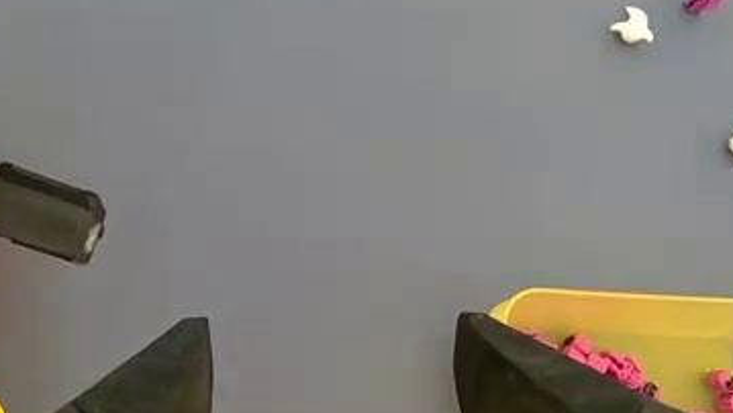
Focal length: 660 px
* **the point at 429,313 camera range:** 36 cm
* **d(the point at 668,375, the point at 148,60):** 34 cm
* **distance from camera to the point at 727,277:** 42 cm
* **distance camera to the point at 668,375:** 38 cm
* **distance from the point at 403,70 to the point at 727,277:** 23 cm
* **more distant: the point at 719,103 or the point at 435,240:** the point at 719,103
* **depth to the point at 148,60:** 37 cm
* **depth reading for the point at 403,70:** 41 cm
